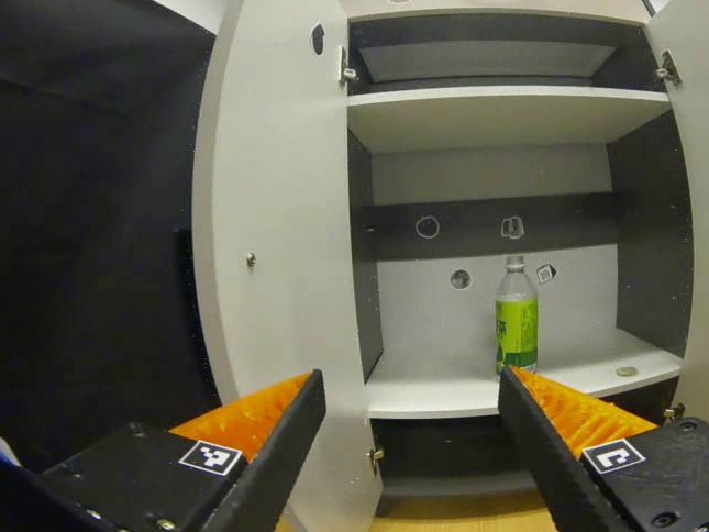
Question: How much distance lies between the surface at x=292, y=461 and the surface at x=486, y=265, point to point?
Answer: 579 mm

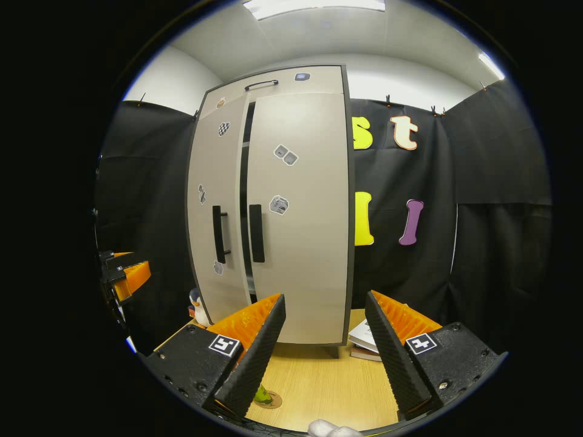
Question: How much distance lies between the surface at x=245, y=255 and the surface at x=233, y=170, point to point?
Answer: 243 mm

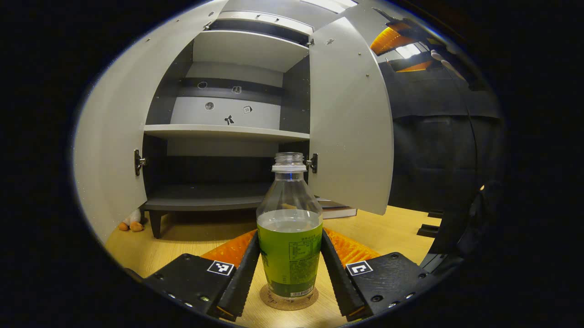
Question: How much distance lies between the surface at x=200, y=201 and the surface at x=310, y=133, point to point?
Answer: 365 mm

